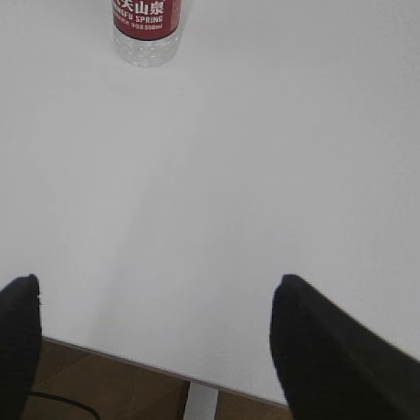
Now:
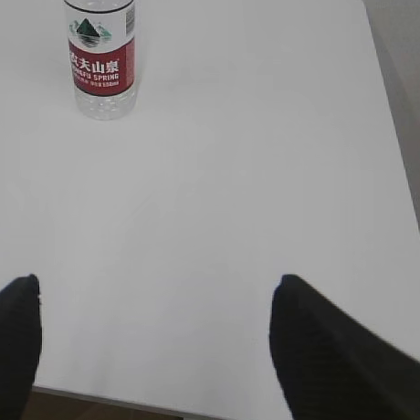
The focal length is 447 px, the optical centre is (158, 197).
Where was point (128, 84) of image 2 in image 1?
[172, 28]
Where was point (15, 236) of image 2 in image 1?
[41, 184]
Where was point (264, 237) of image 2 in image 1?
[301, 210]
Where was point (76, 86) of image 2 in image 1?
[115, 26]
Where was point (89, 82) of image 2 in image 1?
[129, 24]
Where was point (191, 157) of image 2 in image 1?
[231, 115]
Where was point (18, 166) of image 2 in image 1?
[49, 109]
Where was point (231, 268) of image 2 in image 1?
[262, 240]
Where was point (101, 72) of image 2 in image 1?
[144, 13]
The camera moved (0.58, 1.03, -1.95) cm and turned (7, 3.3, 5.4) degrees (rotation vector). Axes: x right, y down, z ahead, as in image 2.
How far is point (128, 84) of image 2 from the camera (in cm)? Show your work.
Match in image 1: (172, 28)
Lens distortion: small
With the camera's turn undone = (172, 28) rotated by (-7, -3.3, -5.4) degrees = (133, 88)
Shift in x = 133 - 128 = 5 px, too small to triangulate
Depth ~ 43.4 cm
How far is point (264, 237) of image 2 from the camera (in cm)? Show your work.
Match in image 1: (301, 210)
Lens distortion: small
With the camera's turn undone = (301, 210) rotated by (-7, -3.3, -5.4) degrees = (277, 252)
Shift in y = 252 - 237 = 15 px
Pixels from centre = 252 - 197 = 55 px
Depth = (focal length * move down - pixels from centre * move ahead) / shift = (447 * 1.03 - 55 * (-1.95)) / 15 = (460.41 - (-107.25)) / 15 = 567.66 / 15 = 37.8 cm
